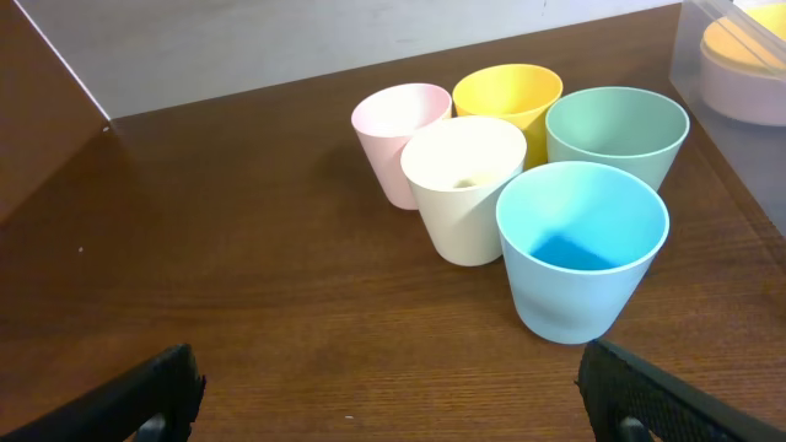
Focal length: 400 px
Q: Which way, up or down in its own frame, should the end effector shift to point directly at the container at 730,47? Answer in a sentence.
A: For pointing at the container at 730,47, the required vertical shift in the gripper's frame is up.
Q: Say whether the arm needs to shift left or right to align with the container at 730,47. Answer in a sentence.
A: To line up with the container at 730,47, the gripper must shift right.
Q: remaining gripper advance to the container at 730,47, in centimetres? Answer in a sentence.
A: The along-axis distance from the fingertips to the container at 730,47 works out to 24.6 centimetres.
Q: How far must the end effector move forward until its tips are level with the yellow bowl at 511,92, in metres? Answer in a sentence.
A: Only counting the approach direction, the yellow bowl at 511,92 is forward of the fingertip plane by 0.264 metres.
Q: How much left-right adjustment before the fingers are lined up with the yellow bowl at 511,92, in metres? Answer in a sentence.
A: Laterally, the yellow bowl at 511,92 lies away from the gripper tips by 0.094 metres right.
